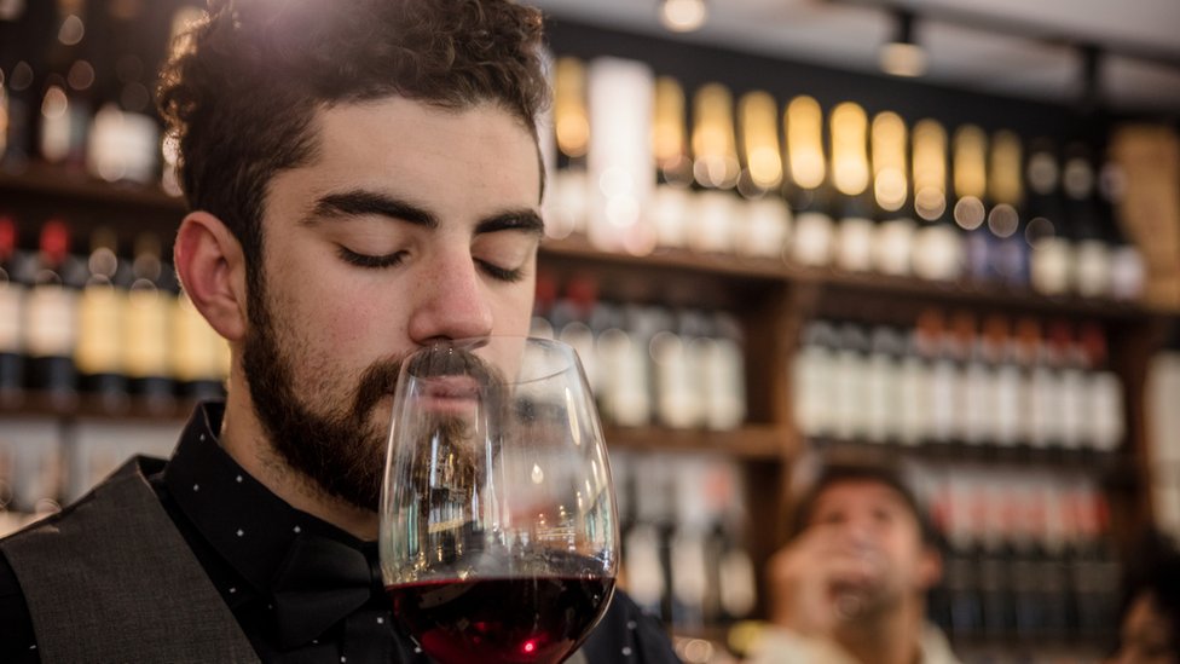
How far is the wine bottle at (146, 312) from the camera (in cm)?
273.0
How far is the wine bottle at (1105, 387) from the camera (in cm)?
384.4
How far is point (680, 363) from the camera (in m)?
3.248
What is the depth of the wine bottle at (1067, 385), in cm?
381.2
